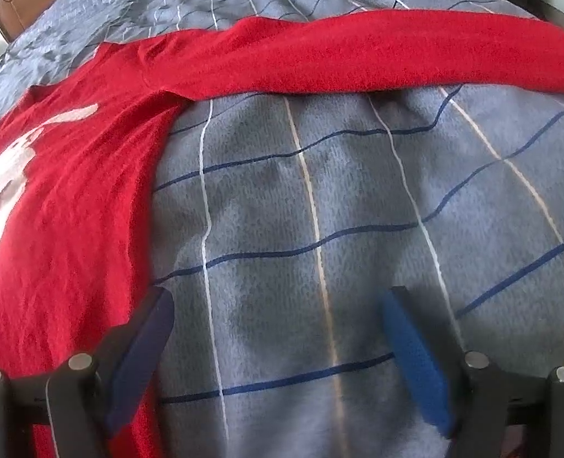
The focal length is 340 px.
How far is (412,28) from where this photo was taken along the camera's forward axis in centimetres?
17.5

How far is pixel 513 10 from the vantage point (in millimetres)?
174

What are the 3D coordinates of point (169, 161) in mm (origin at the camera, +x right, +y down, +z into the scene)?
(-58, -34, 167)

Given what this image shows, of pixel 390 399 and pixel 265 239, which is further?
pixel 265 239

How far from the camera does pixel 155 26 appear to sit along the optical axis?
0.364 meters

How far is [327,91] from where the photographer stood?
175 mm

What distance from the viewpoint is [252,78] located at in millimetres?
189

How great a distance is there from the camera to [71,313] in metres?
0.127

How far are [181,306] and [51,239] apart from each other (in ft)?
0.301

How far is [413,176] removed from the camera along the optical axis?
0.136m

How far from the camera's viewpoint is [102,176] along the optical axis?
170 mm

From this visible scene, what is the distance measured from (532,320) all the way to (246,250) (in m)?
0.105

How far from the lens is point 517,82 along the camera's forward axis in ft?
0.413

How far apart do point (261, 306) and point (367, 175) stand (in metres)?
0.069

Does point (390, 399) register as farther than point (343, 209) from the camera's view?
No

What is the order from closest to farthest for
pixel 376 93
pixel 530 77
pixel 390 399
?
1. pixel 390 399
2. pixel 530 77
3. pixel 376 93

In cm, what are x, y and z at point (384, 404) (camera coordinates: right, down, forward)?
(3.1, 5.3, 8.9)

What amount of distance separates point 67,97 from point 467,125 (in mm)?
351

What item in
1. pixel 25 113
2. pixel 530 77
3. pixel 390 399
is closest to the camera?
pixel 390 399

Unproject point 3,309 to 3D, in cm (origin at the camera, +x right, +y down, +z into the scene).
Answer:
(-15.0, 4.8, 13.4)

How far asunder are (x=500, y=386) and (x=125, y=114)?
0.242 metres

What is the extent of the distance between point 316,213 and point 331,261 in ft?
0.074

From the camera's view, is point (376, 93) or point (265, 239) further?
point (376, 93)
